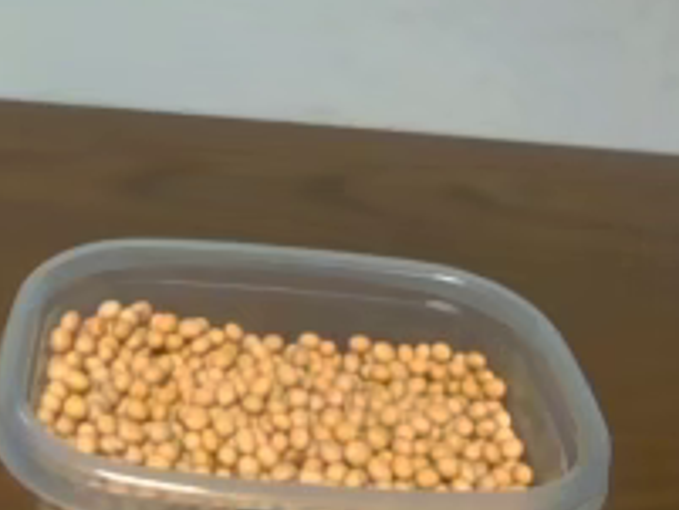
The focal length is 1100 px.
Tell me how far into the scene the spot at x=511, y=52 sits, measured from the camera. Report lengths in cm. Roughly 62.5 centimeters from the viewpoint.
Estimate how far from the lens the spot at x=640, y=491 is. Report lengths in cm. It's 40.2 centimeters away.
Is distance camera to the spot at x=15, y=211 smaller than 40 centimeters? no
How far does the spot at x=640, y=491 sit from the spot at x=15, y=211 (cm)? Estimated: 28.7 centimeters.
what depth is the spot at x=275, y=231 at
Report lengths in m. Somewhere near 0.516 meters.
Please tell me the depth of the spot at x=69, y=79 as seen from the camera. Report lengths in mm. About 588 millimeters.
